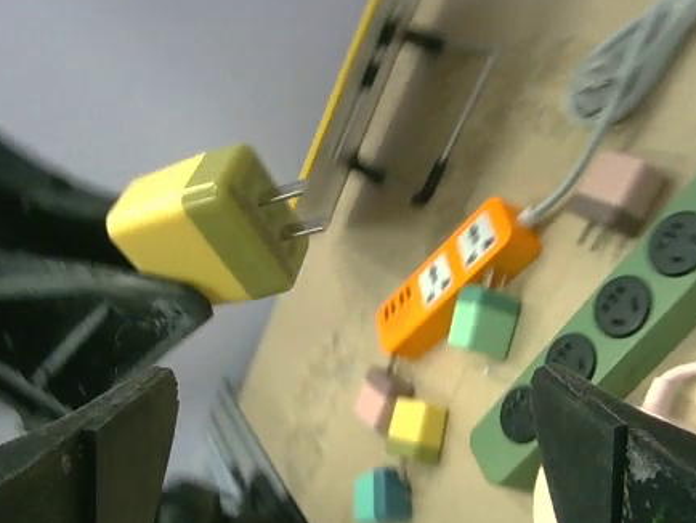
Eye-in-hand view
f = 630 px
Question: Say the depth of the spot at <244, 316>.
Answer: 85.6 centimeters

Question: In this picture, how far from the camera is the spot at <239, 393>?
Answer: 86.5 centimeters

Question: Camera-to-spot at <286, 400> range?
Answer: 72.9 centimeters

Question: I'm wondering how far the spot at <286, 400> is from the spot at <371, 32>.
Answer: 41.6 centimeters

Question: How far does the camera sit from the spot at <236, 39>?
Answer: 77.4 centimeters

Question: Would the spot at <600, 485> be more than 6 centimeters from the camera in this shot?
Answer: yes

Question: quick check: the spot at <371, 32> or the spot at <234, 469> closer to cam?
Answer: the spot at <371, 32>

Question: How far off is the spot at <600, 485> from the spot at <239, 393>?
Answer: 79.8 centimeters

